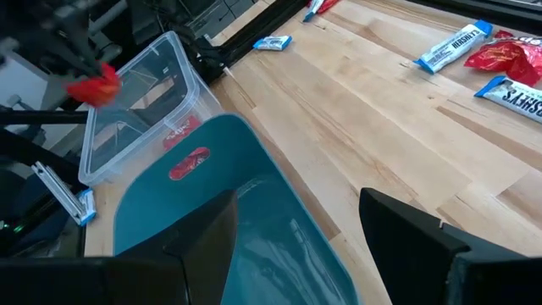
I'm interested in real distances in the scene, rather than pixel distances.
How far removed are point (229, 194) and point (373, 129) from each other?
0.299 metres

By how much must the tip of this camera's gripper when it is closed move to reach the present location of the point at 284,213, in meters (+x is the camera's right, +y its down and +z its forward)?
(-0.001, 0.059, 0.240)

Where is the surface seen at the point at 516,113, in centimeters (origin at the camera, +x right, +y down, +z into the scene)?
(25.1, -4.2, 28.5)

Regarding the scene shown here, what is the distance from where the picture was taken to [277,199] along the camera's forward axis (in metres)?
0.365

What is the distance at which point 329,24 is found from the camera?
1.731 ft

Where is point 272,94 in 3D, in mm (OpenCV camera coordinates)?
(-8, -105, 495)

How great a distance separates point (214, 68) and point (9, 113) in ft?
1.262

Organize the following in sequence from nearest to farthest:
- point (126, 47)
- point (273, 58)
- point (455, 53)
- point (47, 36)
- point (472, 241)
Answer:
point (472, 241)
point (47, 36)
point (455, 53)
point (273, 58)
point (126, 47)

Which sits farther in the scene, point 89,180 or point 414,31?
point 414,31

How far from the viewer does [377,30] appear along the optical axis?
0.454 metres

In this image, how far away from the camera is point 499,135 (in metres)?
0.282

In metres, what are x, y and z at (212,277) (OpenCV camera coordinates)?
(-0.018, 0.035, 0.077)

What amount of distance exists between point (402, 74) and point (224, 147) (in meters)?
0.263

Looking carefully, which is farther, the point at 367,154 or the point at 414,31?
the point at 414,31

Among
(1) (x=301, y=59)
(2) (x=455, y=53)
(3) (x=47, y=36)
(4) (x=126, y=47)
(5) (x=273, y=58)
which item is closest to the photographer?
(3) (x=47, y=36)

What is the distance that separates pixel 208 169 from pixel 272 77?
0.798 ft

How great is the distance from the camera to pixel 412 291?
0.072 meters

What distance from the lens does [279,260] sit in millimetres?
320

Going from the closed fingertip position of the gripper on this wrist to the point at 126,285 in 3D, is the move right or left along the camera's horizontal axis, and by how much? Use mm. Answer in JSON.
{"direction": "left", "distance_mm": 33}

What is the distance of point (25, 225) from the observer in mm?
646

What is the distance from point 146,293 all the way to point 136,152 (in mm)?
316

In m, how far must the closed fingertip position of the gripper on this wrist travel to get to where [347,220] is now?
0.220

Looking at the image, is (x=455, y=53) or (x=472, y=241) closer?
(x=472, y=241)

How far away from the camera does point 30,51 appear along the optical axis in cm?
30.9

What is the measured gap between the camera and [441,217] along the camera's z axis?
268 mm

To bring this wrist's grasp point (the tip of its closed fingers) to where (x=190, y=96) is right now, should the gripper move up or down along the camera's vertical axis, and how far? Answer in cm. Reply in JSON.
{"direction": "up", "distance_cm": 8.4}

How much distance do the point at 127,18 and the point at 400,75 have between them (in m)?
0.894
